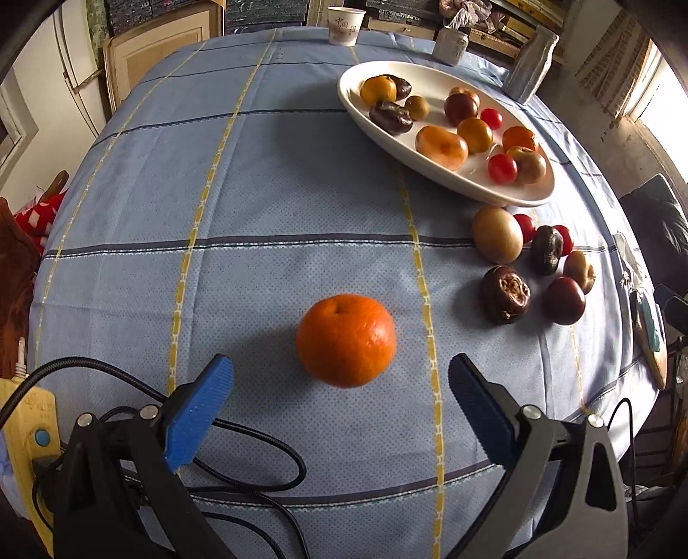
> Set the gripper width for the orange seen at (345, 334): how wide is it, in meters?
Approximately 0.044 meters.
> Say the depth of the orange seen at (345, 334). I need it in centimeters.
Its depth is about 10.6 centimeters.
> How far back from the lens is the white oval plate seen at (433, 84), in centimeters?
26.8 centimeters or so.
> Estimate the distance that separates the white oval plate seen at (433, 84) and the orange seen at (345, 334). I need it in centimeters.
35.6 centimeters or so.
